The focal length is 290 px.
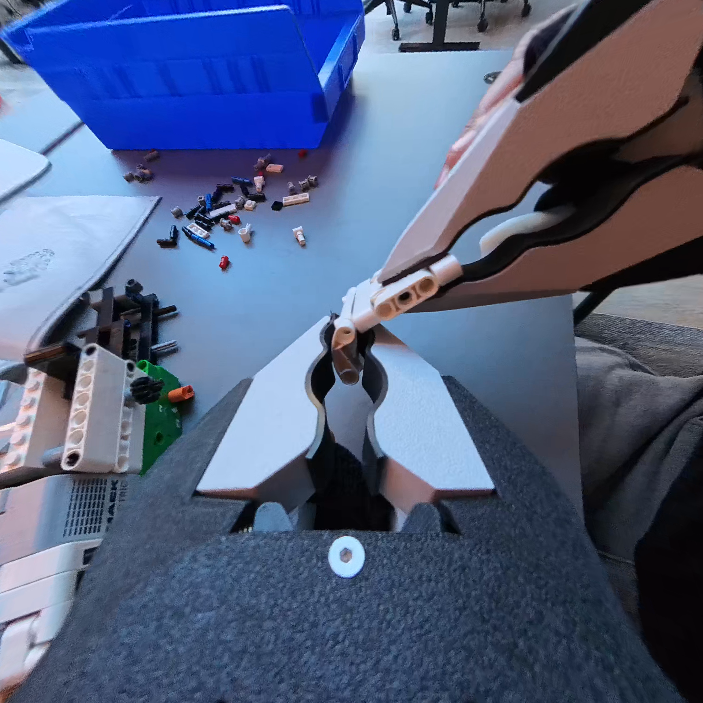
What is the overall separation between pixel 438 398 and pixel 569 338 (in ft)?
0.46

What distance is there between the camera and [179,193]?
0.977ft

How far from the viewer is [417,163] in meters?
0.28

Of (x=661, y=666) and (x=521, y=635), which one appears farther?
(x=661, y=666)

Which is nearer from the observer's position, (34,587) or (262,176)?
(34,587)

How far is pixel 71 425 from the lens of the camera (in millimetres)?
116

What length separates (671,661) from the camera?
0.527ft

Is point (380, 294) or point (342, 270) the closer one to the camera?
point (380, 294)

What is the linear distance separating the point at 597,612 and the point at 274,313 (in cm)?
20.2

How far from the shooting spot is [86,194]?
31.6cm

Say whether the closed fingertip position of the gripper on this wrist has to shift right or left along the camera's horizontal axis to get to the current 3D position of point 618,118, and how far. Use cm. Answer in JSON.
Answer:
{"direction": "right", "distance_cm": 7.3}

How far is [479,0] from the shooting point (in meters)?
2.35

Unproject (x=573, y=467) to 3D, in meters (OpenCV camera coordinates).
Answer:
(0.109, 0.057, 0.145)

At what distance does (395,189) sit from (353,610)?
0.948ft

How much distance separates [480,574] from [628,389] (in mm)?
356

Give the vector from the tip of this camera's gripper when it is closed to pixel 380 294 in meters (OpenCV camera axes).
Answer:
(0.011, -0.006, -0.045)

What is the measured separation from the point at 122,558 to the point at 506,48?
3055 mm

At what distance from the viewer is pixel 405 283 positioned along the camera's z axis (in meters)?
0.10

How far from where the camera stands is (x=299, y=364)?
0.10 metres

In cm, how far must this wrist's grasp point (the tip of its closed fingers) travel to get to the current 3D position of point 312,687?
12.9

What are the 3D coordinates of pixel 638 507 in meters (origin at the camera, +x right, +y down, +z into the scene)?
(0.226, 0.122, 0.232)

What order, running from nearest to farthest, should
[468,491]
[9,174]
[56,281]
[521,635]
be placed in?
[521,635] < [468,491] < [56,281] < [9,174]

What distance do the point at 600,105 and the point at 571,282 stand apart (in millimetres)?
48

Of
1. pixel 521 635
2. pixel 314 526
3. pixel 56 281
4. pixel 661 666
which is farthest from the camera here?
pixel 56 281

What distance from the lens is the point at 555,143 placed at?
0.08m

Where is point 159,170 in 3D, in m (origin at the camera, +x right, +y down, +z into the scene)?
(-0.210, -0.198, 0.323)

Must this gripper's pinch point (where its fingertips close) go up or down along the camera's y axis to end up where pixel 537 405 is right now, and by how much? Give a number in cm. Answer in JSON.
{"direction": "down", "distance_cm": 4.4}
